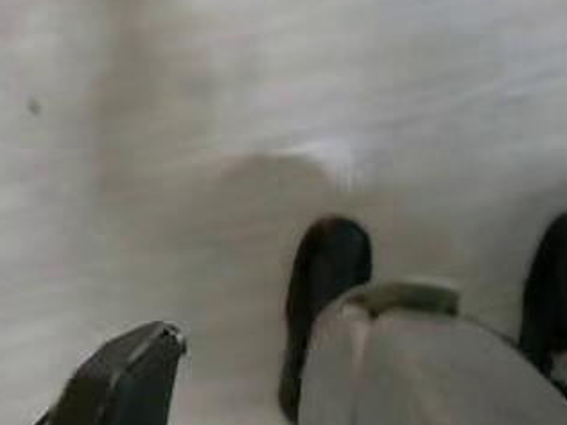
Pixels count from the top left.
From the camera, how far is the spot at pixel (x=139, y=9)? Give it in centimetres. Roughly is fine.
61 cm
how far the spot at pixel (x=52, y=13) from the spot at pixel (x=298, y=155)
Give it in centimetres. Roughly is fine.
23 cm
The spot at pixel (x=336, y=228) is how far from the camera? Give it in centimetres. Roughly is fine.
61 cm
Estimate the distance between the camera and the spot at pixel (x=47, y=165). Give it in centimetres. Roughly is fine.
62 cm
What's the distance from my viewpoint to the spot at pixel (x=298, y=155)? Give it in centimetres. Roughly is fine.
62 cm
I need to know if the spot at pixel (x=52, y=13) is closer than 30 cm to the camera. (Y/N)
N
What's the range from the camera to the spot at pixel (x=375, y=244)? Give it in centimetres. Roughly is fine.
63 cm
